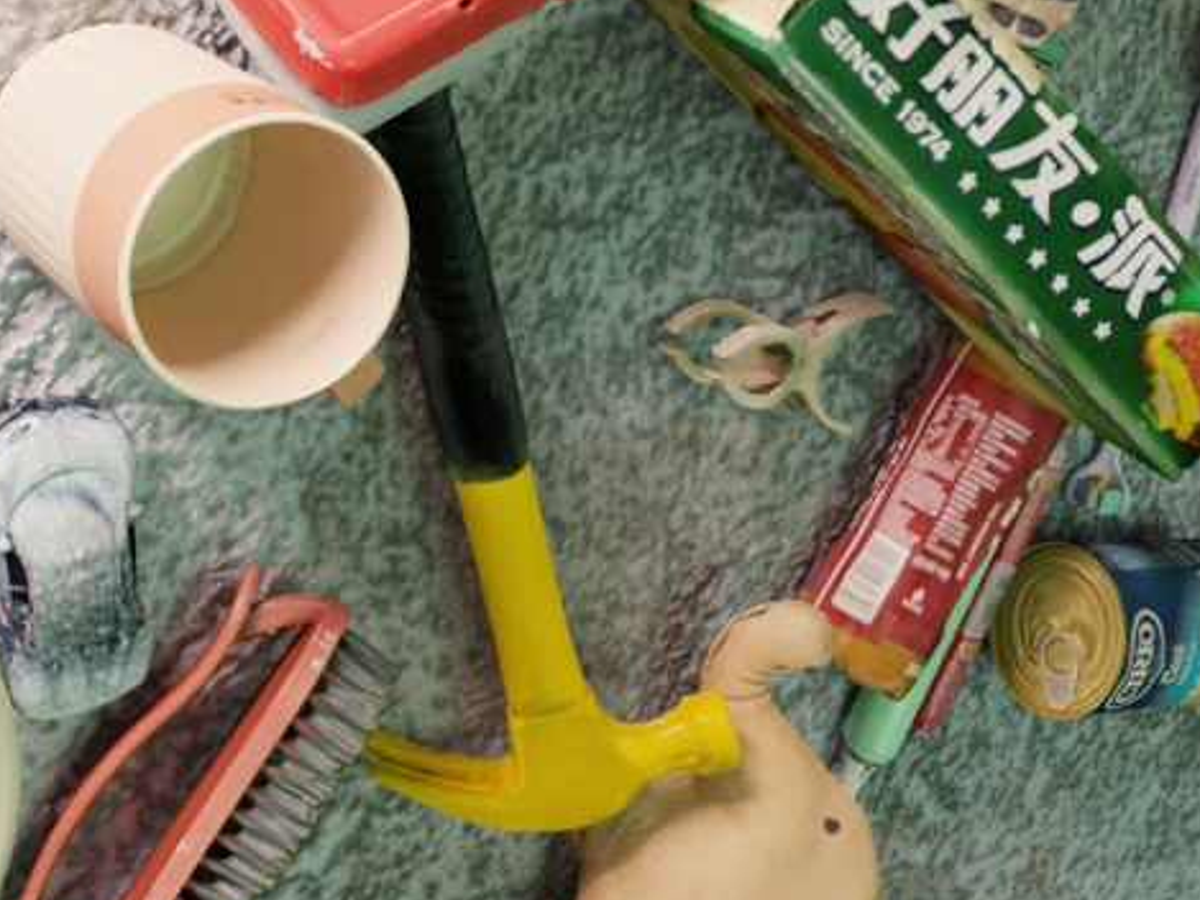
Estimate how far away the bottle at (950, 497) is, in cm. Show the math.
Endpoints: (1012, 387), (837, 665)
Physical size ≈ 13.1 cm
Size in pixels = √((1012 - 837)² + (665 - 387)²) = 328 px
Focal length ≈ 2350 px
Distance = focal length · physical size / size in pixels = 2350 · 13.1 / 328 = 93.9 cm
